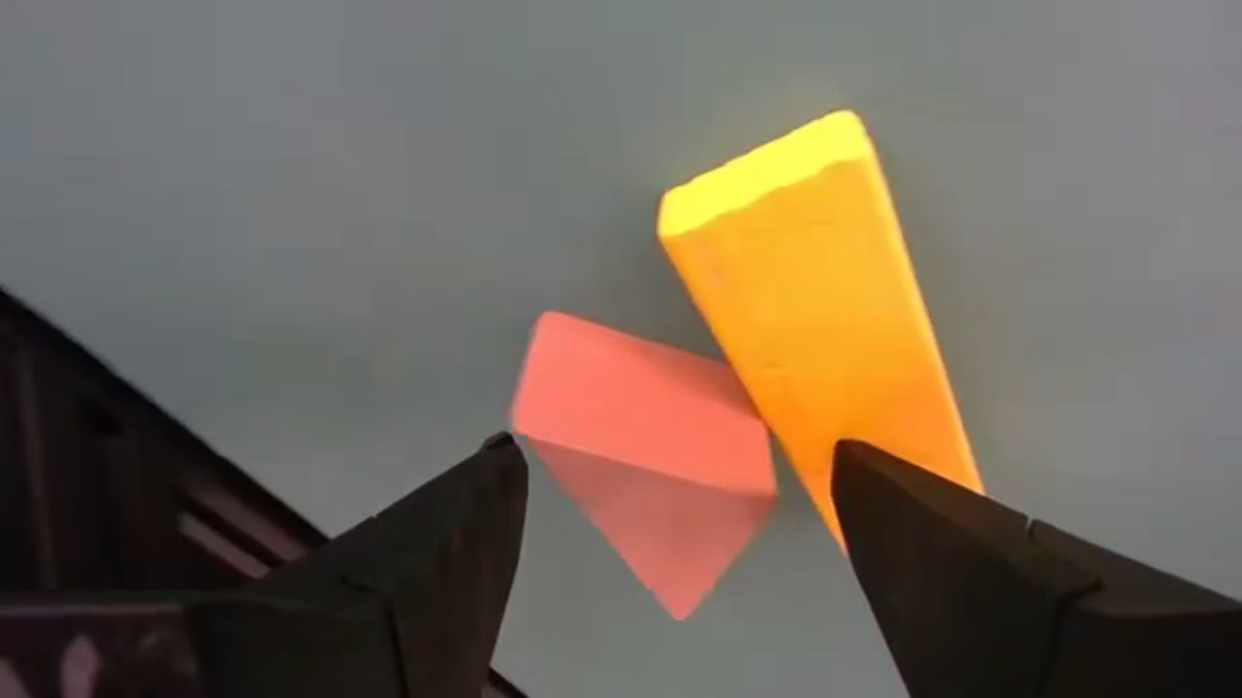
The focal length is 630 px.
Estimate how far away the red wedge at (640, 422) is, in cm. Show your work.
Physical size ≈ 5.2 cm
Endpoints: (547, 313), (746, 546)
Apparent size = √((746 − 547)² + (546 − 313)²) = 306 px
Depth = focal length × physical size / apparent size = 630 × 5.2 / 306 = 10.7 cm
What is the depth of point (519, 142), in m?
0.095
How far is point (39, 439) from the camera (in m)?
0.111
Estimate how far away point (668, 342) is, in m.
0.118
